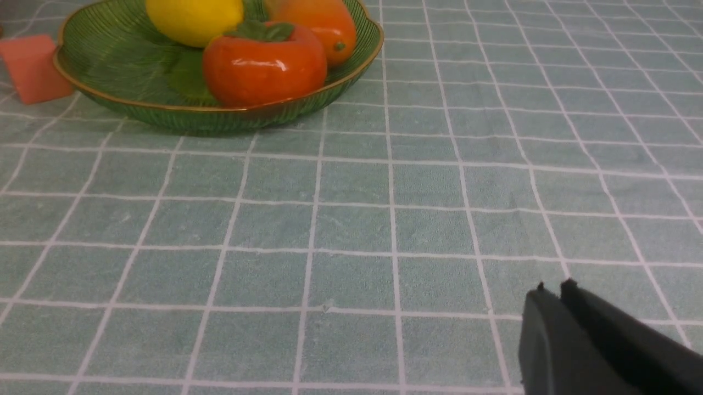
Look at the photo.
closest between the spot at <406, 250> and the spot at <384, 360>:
spot at <384, 360>
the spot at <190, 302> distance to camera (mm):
253
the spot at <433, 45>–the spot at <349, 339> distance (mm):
337
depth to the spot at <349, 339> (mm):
240
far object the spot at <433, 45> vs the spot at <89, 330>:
spot at <433, 45>
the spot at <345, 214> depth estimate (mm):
304
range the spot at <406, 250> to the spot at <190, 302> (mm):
118
